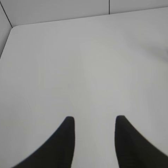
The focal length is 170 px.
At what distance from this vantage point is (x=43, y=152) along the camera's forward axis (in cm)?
7.8

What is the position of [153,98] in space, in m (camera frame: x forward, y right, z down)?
(0.408, 0.165, 0.035)

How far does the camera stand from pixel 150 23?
624 mm

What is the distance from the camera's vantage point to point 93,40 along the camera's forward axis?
59.4cm

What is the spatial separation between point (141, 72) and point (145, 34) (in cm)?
18.7

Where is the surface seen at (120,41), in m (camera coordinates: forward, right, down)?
(0.572, 0.124, -0.142)

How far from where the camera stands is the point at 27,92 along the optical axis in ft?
1.539

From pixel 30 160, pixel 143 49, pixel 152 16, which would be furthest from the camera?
pixel 152 16

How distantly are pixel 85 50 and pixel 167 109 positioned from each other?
12.05 inches

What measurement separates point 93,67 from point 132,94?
143 mm

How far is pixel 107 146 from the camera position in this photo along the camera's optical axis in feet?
1.134

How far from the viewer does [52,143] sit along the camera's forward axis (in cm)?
8.5

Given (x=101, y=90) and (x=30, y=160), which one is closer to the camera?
(x=30, y=160)

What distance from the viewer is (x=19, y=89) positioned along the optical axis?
0.479 meters

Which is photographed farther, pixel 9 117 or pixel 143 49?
pixel 143 49

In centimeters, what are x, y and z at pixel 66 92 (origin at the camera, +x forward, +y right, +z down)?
(45.3, -4.5, 2.1)

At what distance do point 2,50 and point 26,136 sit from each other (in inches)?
15.05

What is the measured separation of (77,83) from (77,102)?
6.2 cm

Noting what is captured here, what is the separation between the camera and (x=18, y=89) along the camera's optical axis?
48.2cm

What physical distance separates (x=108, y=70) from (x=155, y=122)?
0.625 ft

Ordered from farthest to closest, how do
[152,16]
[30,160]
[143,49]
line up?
1. [152,16]
2. [143,49]
3. [30,160]

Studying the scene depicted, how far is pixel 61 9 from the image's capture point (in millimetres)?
671
